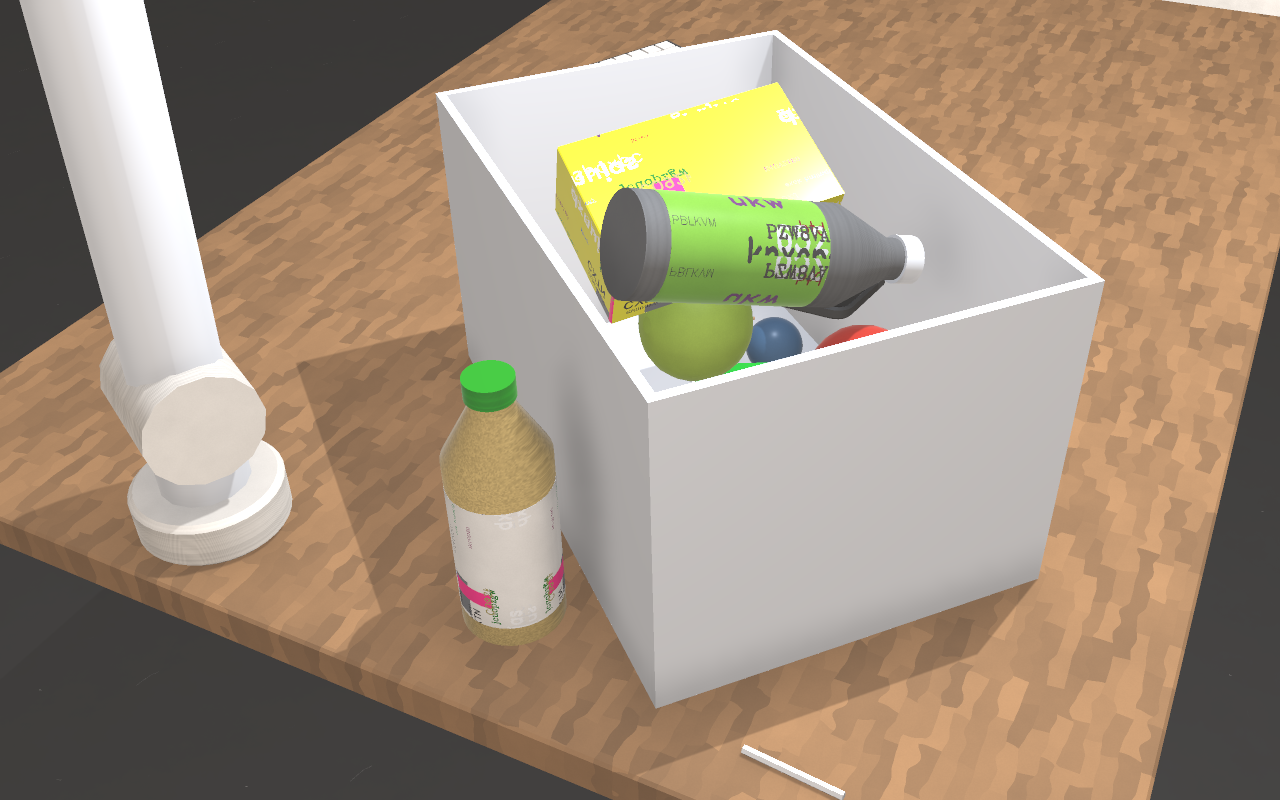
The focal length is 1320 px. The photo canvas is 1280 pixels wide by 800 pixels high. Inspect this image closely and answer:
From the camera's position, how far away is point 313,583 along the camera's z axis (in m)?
0.838

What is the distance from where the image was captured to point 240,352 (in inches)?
41.11

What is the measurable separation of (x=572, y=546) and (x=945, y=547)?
0.237 meters

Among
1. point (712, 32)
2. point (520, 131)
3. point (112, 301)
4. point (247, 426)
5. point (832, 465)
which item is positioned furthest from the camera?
point (712, 32)

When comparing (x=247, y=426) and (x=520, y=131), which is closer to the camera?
(x=247, y=426)

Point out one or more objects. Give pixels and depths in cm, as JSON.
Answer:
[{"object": "bottle", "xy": [745, 250], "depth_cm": 73.0}]

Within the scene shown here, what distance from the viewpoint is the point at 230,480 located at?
847 mm

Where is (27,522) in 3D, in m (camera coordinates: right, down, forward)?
(-0.414, 0.083, 0.890)

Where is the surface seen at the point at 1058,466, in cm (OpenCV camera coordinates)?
(24.4, 3.9, 76.8)

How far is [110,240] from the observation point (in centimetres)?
73.0

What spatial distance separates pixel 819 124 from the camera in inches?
36.81

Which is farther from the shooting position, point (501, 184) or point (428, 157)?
point (428, 157)

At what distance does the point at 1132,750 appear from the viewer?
2.364 feet

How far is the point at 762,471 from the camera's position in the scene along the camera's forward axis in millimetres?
674

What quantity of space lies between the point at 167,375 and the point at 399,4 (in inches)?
140.32

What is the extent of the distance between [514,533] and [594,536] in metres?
0.066

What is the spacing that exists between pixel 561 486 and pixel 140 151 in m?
0.317

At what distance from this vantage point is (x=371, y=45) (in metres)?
3.845
